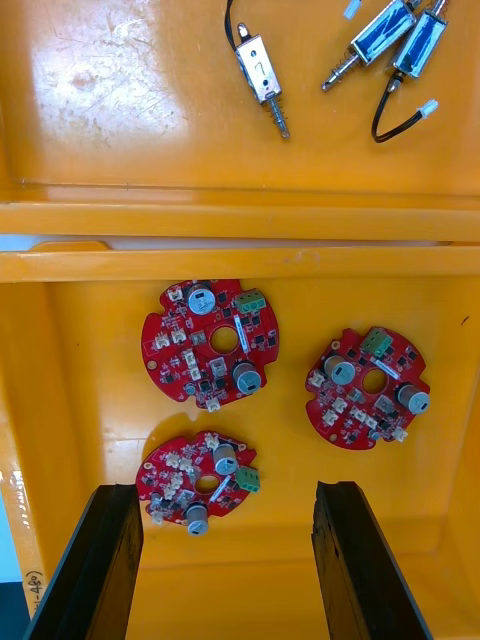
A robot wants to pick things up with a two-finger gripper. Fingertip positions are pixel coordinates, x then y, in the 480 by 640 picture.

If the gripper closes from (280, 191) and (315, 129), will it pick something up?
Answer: No

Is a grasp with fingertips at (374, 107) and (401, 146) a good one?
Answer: Yes

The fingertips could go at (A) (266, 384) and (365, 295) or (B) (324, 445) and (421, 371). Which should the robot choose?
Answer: B

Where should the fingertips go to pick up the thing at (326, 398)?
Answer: [[292, 385], [402, 335]]

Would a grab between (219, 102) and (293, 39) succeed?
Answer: Yes

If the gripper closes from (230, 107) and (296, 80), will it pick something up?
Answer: Yes

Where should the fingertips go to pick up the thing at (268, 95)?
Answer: [[235, 109], [293, 80]]

